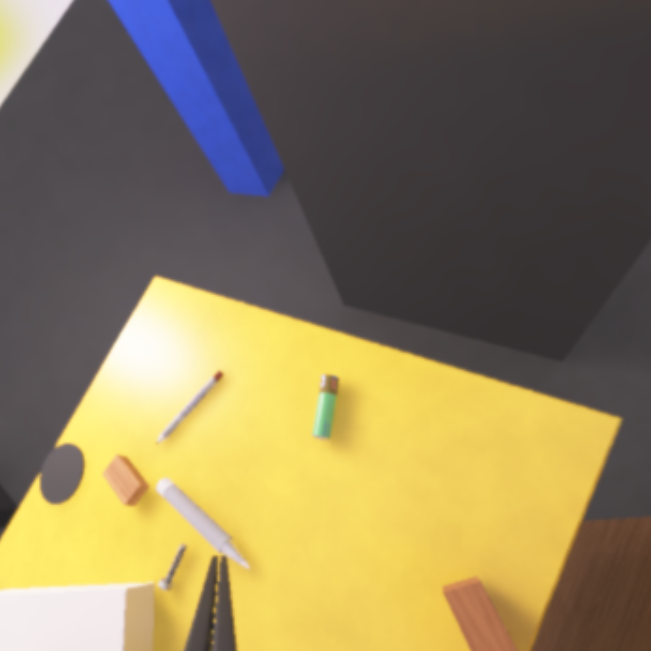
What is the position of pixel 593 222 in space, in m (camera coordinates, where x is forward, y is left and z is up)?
(0.664, -0.367, 0.133)

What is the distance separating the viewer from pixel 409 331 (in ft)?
3.87

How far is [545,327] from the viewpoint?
37.19 inches

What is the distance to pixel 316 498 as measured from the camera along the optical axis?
348 millimetres

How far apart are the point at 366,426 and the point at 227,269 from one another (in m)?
1.26

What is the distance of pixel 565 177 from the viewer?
617mm

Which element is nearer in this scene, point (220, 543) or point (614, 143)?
point (220, 543)

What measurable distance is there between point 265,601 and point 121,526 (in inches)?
7.96

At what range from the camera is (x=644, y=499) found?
0.88 metres

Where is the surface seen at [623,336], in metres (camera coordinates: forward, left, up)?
(1.044, -0.664, -0.051)

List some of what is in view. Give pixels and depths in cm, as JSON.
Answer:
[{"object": "block", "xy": [483, 627], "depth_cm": 25.4}, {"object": "bolt", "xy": [171, 573], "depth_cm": 32.9}, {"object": "pen", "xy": [190, 406], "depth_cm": 42.1}, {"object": "marker", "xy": [201, 520], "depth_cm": 34.2}, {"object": "battery", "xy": [325, 408], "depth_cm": 37.2}]

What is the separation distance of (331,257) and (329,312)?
0.27m

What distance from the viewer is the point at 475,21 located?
1.623 feet

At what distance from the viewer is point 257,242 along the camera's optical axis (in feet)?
5.00

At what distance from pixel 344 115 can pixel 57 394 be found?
1.61 m

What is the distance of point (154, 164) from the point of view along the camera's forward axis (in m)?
2.02
